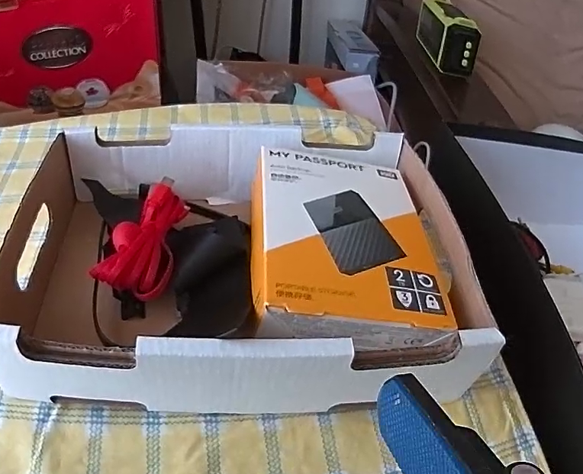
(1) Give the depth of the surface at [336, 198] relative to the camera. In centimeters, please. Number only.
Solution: 28.1
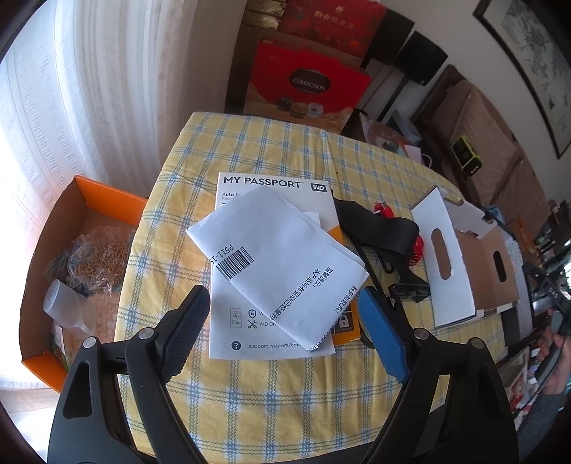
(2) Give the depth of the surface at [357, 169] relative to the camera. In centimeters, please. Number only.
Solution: 30.1
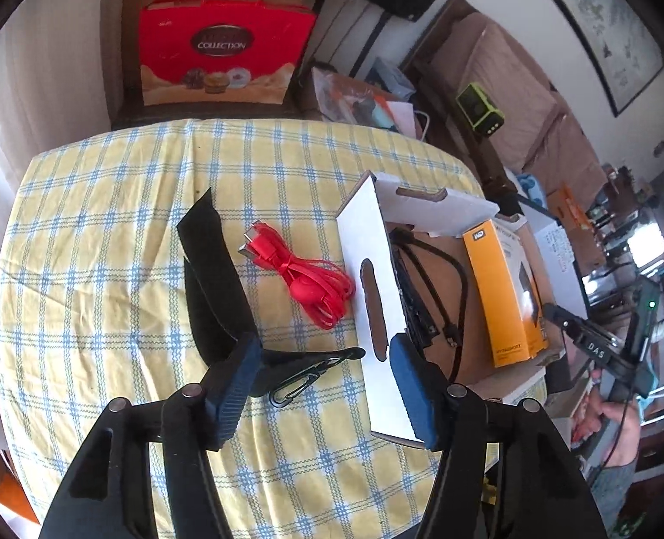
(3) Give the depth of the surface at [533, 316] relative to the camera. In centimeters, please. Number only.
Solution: 21.5
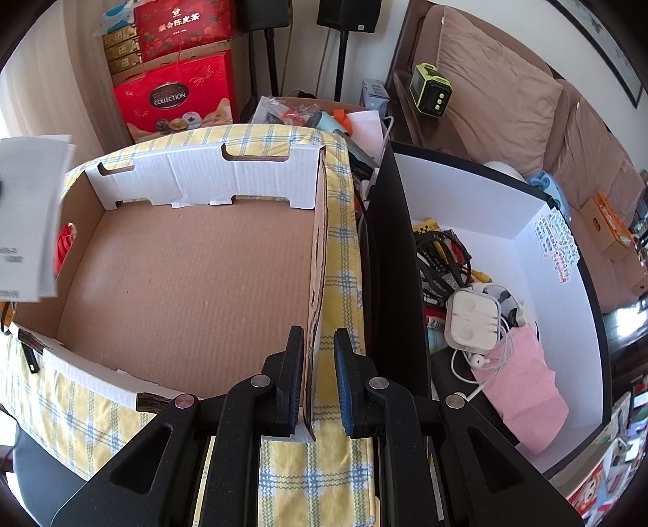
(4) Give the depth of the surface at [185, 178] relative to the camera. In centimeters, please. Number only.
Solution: 18.2
